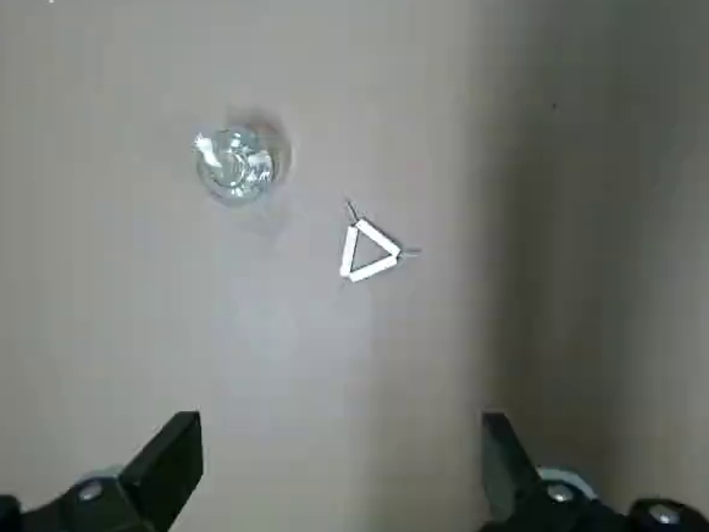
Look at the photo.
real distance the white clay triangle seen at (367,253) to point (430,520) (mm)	359
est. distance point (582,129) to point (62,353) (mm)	661
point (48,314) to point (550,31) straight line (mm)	655
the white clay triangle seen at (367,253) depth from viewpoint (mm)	532
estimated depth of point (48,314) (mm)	589
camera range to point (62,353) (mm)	599
